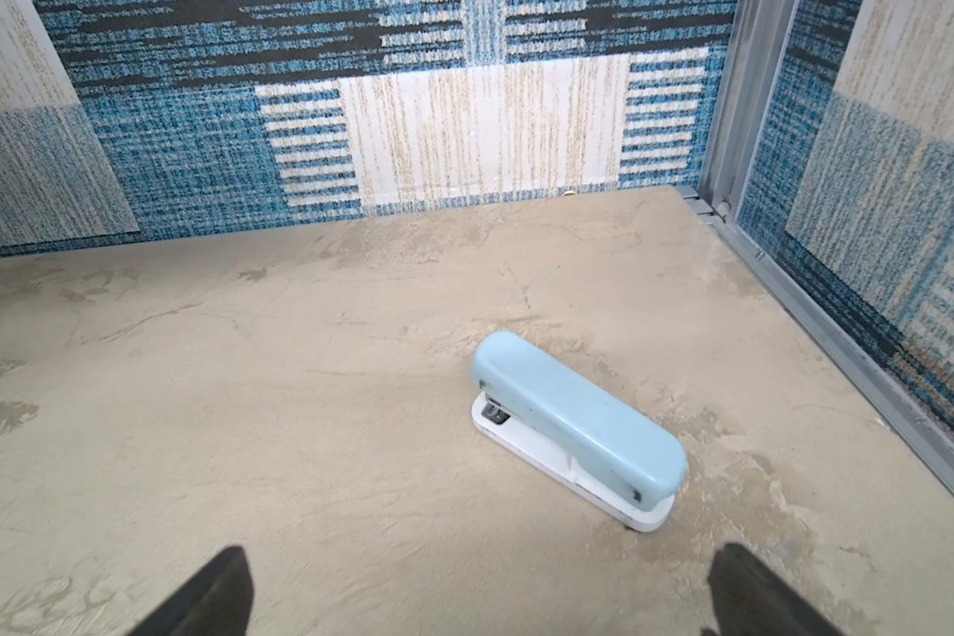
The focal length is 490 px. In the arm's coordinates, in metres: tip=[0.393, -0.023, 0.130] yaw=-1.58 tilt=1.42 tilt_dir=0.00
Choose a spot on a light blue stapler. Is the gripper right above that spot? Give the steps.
Light blue stapler: at (540, 409)
Spot straight below the gripper: below the image
Gap right in the image ≈ 0.021 m
Gap up in the image ≈ 0.104 m
Image right, in the arm's axes = (cos(yaw), sin(yaw)) = (cos(-1.58), sin(-1.58)) = (-0.009, -1.000)
Image up, in the arm's axes = (-sin(yaw), cos(yaw)) = (1.000, -0.009)
Move = gap right × image right + gap up × image up = 0.021 × (-0.009, -1.000) + 0.104 × (1.000, -0.009) = (0.104, -0.022) m
Goal = tip + move = (0.393, -0.023) + (0.104, -0.022) = (0.497, -0.045) m
Length of the move = √(0.104² + (-0.022)²) = 0.106 m
Lined up (within 0.02 m)? 0.106 ≥ 0.02, so no
